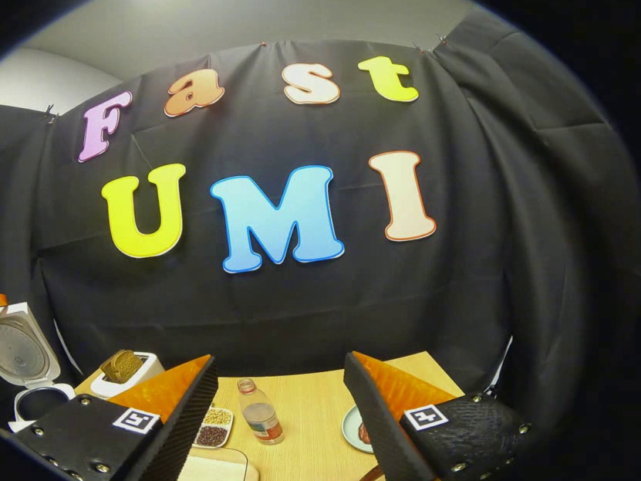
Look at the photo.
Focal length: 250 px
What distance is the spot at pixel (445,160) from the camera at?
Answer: Somewhere near 77.1cm.
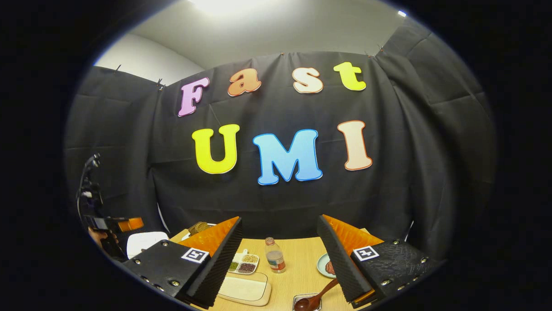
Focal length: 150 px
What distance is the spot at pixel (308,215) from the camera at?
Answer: Somewhere near 77.4cm.
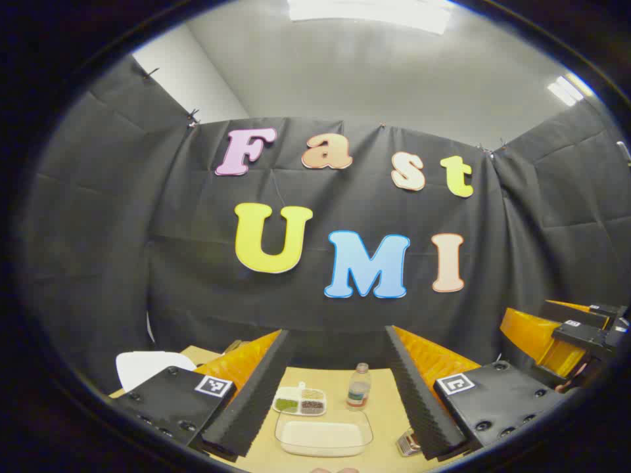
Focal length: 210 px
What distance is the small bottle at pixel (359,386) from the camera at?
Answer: Somewhere near 43.4cm.
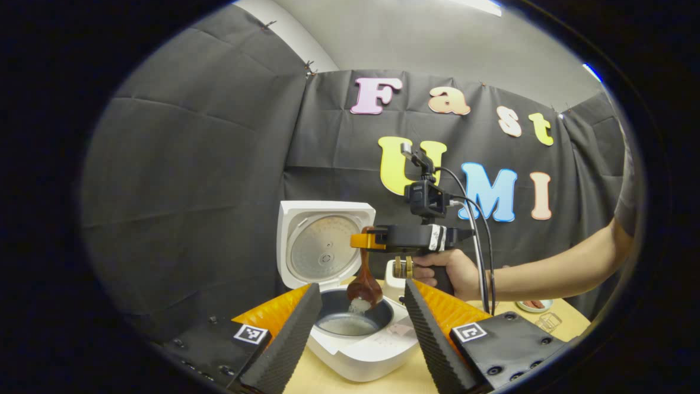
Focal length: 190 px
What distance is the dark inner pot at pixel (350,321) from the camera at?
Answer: Somewhere near 42.4cm.
